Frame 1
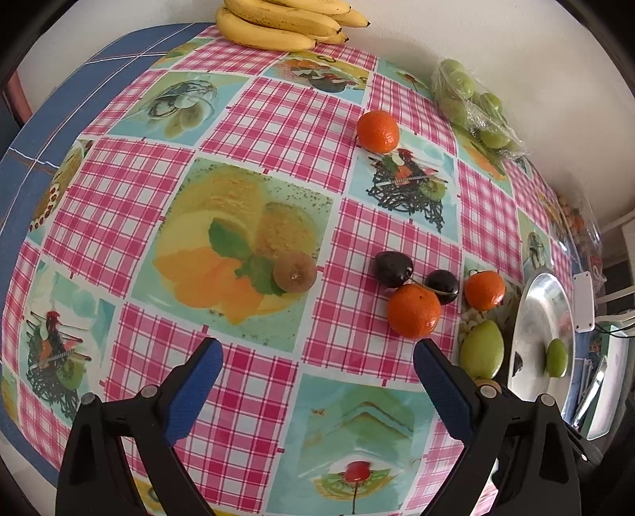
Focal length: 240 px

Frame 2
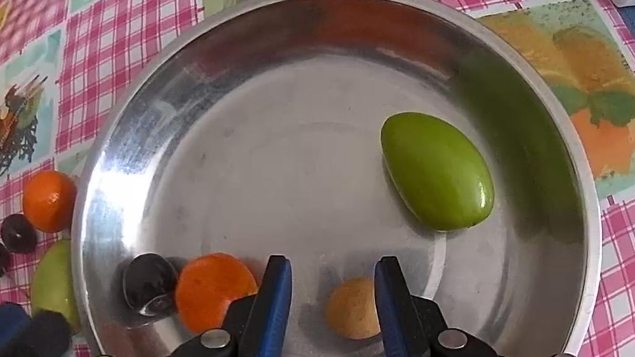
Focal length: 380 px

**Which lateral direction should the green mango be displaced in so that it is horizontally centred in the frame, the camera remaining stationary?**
Right

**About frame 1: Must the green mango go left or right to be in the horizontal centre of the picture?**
Left

